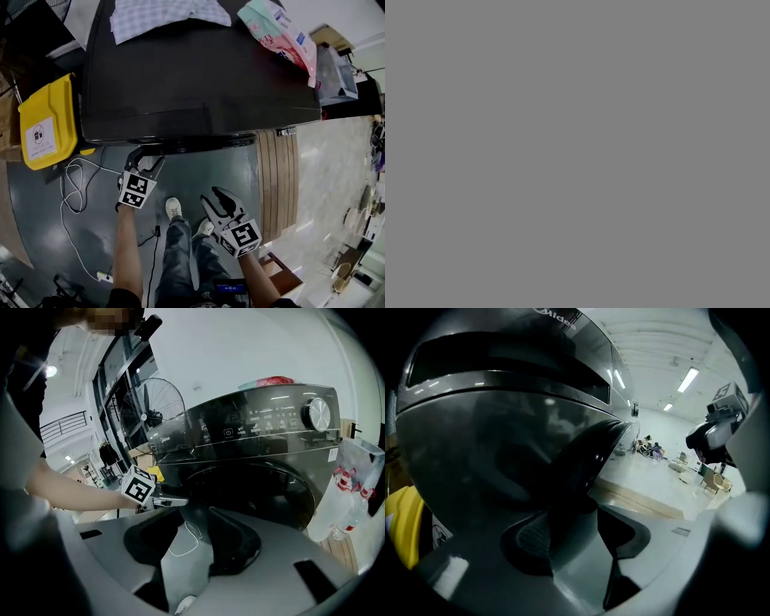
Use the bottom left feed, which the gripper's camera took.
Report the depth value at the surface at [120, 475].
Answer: 114.0 in
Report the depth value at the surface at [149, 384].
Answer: 26.1 in
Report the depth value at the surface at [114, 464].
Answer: 102.7 in
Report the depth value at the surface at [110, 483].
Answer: 120.6 in
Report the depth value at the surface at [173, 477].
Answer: 13.3 in
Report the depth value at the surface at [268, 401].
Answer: 4.6 in
